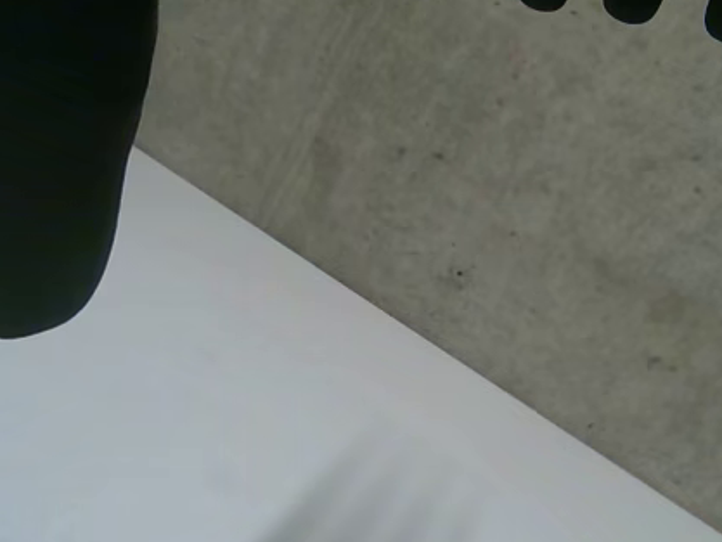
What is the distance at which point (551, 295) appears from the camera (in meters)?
0.647

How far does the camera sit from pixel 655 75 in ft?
1.892

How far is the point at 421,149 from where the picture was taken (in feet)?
2.200

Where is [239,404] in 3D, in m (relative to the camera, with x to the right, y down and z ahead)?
(-0.077, 0.086, 0.452)

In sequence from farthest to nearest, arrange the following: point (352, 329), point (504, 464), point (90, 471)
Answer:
1. point (352, 329)
2. point (504, 464)
3. point (90, 471)

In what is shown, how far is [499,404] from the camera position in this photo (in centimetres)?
64.7

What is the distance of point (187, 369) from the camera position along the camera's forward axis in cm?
46.0

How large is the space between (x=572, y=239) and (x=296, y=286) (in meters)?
0.265

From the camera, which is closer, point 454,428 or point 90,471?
point 90,471

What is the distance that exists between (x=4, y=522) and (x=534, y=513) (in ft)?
1.142

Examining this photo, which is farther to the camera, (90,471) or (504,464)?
(504,464)

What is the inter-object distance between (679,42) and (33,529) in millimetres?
579

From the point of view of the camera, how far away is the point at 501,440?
58.2cm

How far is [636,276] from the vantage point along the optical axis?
614 mm

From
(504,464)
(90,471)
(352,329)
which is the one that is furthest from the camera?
(352,329)

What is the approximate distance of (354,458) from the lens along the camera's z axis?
0.459 meters

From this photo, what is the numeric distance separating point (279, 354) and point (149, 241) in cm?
16.0

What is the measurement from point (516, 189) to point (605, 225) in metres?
0.089

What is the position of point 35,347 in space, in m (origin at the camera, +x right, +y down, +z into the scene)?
(-0.187, 0.044, 0.412)

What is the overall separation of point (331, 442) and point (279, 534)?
0.100m

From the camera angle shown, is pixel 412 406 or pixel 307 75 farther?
pixel 307 75

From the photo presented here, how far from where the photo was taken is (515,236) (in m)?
0.651

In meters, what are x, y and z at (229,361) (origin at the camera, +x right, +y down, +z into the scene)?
(-0.091, 0.063, 0.492)
